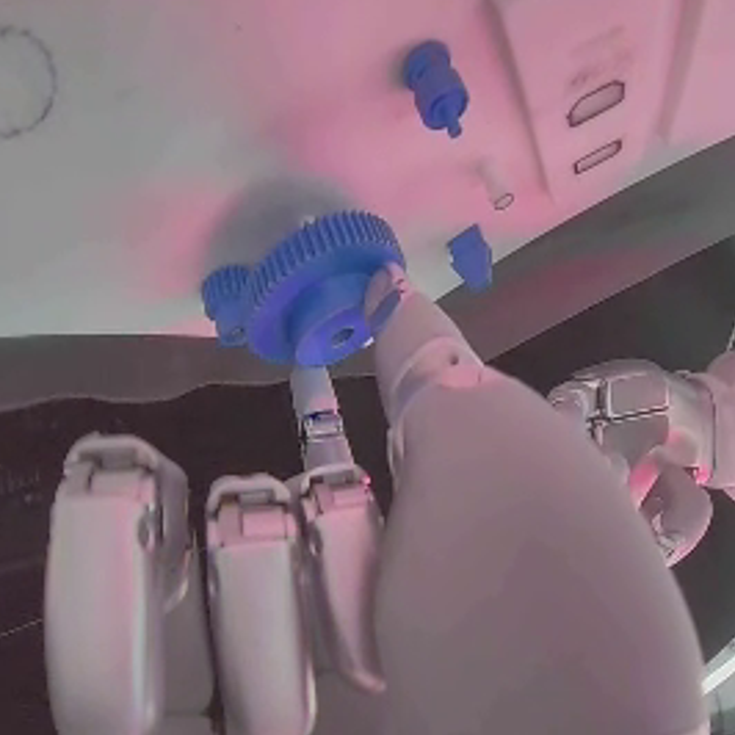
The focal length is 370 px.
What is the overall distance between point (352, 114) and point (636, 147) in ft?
0.45

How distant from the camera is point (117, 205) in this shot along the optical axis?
0.301ft

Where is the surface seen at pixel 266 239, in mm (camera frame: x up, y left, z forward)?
(39, 38, 138)

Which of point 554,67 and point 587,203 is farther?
point 587,203

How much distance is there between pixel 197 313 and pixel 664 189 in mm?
300

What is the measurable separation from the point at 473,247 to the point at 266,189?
4.42 inches

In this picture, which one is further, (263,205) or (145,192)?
(263,205)

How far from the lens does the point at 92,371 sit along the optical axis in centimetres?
16.0

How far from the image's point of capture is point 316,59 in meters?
0.08

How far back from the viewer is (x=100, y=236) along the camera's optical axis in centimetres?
9.7

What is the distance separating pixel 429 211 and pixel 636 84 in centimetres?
9.7

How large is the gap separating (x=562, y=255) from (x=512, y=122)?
0.19 meters

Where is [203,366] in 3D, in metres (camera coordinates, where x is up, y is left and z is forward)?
(0.003, 0.099, 0.217)

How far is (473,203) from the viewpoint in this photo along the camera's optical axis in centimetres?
16.9

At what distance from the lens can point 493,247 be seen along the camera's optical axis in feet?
0.72

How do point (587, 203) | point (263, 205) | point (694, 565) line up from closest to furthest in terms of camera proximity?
point (263, 205) < point (587, 203) < point (694, 565)

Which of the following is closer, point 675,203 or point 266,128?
point 266,128

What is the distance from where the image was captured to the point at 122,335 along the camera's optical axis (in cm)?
14.9

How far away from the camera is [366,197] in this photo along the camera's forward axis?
0.14 m

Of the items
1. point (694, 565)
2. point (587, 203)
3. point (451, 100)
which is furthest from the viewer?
point (694, 565)

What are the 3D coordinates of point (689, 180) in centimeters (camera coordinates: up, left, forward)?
(12.1, -22.9, 20.0)

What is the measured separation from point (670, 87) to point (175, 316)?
222 millimetres

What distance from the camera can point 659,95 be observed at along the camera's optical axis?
110mm
